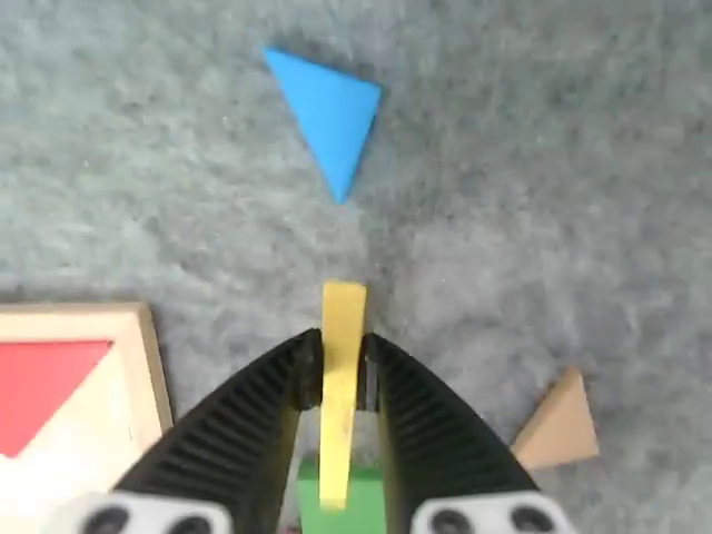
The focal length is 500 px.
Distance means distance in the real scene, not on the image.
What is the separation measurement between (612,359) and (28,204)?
201mm

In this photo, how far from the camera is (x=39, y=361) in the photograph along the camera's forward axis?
17.3cm

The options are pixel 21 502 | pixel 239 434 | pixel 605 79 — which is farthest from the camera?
pixel 21 502

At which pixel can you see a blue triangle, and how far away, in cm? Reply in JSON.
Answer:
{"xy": [328, 107], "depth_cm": 14.1}

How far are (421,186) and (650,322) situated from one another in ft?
0.293

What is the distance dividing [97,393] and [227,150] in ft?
0.335

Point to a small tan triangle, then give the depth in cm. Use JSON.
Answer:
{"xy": [556, 428], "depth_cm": 17.6}

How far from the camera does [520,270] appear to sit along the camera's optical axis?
16.3cm

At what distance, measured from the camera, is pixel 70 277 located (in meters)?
0.172

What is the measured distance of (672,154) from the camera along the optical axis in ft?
0.488

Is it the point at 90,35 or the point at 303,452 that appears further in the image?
the point at 303,452

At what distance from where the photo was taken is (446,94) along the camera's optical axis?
0.146 m

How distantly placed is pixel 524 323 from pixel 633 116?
71mm

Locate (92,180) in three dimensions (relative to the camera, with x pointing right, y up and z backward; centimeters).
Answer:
(-8.7, 2.8, -16.0)

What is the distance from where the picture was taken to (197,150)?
0.510ft

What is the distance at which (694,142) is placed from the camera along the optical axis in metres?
0.147

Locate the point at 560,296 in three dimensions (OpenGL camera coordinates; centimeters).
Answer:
(6.4, -1.0, -16.5)

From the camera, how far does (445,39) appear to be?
141 mm

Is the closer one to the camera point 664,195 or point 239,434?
point 239,434
